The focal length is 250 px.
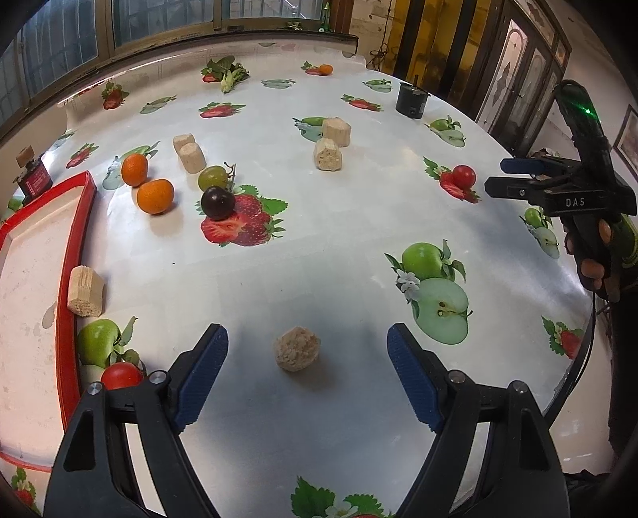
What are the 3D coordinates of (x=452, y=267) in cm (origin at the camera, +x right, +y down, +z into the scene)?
(13.1, 0.6, 19.2)

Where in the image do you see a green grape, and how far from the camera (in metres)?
(213, 177), 0.196 metres

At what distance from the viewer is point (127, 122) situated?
12.60 inches

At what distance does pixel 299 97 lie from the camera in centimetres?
38.6

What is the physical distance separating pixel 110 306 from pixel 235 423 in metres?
0.12

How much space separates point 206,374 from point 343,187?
204 mm

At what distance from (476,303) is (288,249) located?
6.57 inches

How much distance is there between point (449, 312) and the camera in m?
0.17

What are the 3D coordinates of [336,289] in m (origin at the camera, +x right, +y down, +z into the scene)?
(0.021, 0.019, 0.170)

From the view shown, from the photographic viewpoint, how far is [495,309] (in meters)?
0.17

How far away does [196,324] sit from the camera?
144 mm

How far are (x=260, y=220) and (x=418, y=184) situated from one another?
187mm

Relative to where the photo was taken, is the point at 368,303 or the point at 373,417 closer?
the point at 373,417

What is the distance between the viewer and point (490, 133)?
6.574ft

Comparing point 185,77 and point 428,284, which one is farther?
point 185,77

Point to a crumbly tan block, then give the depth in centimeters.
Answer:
[297,347], 12.7 centimeters

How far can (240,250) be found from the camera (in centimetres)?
18.0

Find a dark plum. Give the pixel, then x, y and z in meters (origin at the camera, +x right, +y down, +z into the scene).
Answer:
[218, 203], at (-0.070, -0.046, 0.181)

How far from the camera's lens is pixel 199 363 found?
3.24 inches

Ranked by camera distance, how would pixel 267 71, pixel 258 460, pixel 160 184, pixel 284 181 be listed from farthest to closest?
pixel 267 71
pixel 284 181
pixel 160 184
pixel 258 460
